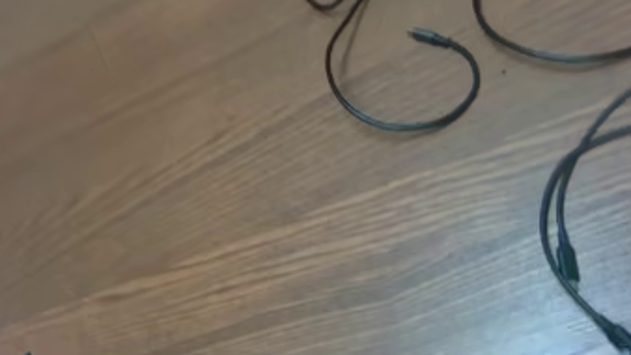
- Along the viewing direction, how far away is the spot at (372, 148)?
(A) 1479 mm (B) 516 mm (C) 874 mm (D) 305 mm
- B
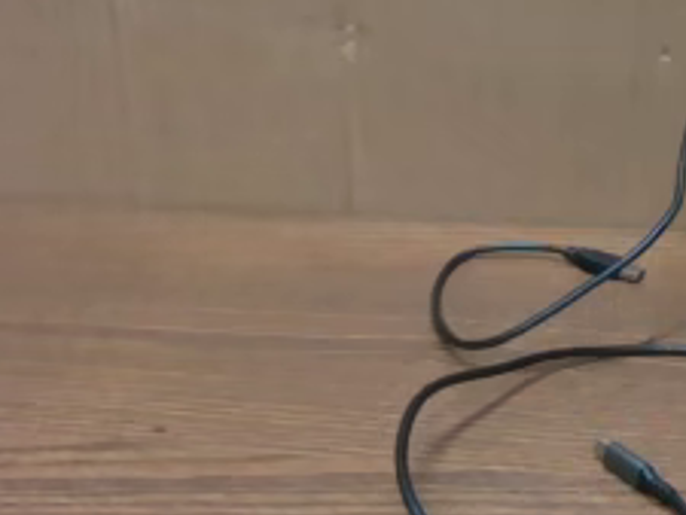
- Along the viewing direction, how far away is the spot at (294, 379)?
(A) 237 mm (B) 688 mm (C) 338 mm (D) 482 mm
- D
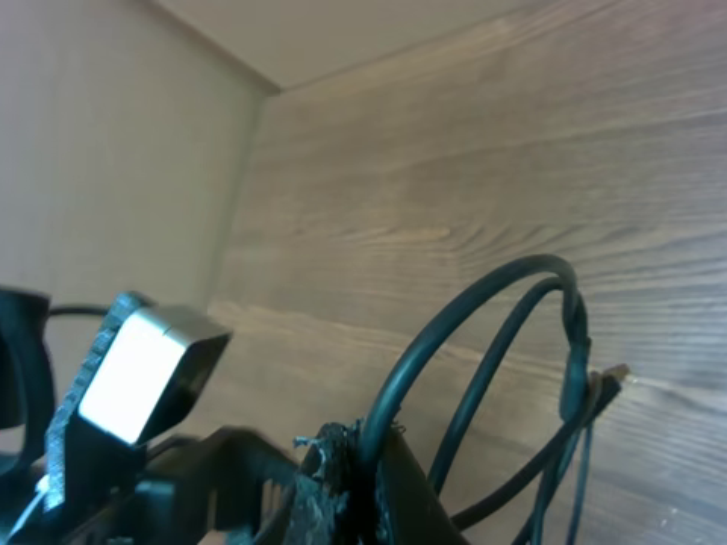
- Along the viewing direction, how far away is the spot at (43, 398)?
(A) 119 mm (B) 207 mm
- B
